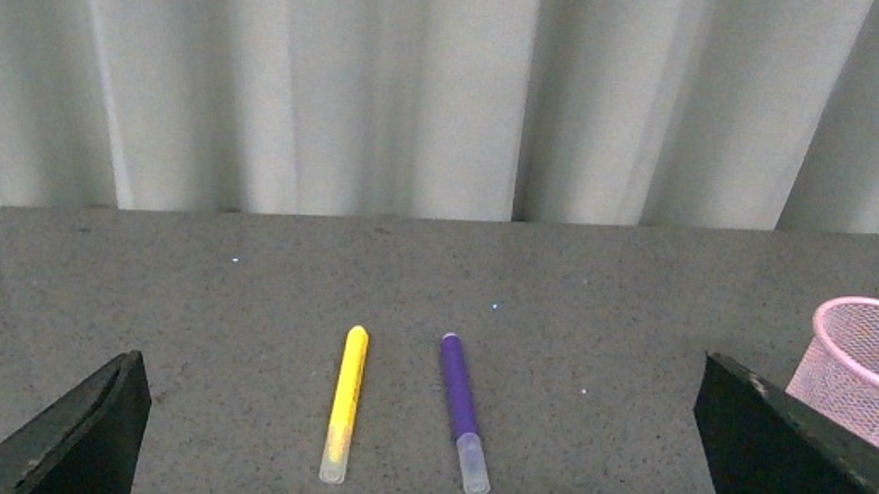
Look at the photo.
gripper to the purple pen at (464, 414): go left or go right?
Right, I think.

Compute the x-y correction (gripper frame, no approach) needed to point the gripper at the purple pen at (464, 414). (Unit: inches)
It's 2.4 in right and 9.8 in down in the gripper's frame.

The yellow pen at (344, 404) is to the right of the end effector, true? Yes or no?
No.

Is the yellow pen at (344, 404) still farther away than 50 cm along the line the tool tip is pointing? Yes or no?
No.

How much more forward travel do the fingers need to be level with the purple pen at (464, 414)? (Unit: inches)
9.6 in more.

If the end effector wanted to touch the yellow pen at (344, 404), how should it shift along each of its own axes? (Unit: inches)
Using the gripper's own axes, the move from the fingertips to the yellow pen at (344, 404) is 0.6 in left, 9.7 in down and 9.9 in forward.

